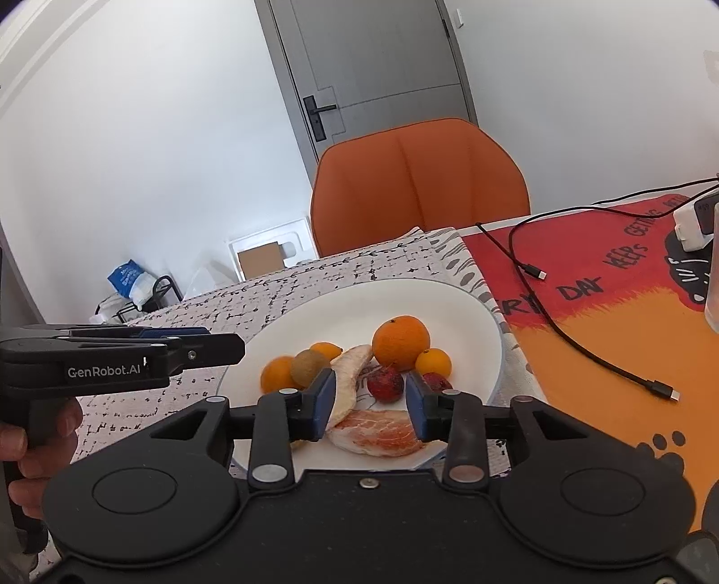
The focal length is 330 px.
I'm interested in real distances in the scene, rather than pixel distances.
the spot at (x=485, y=194)–the spot at (x=112, y=395) distance ... 0.772 m.
the spot at (x=112, y=395) z-depth ... 0.316 m.
depth at the spot at (x=260, y=382) ... 0.249 m.
sensor-to-spot at (x=487, y=68) distance ... 1.107 m.
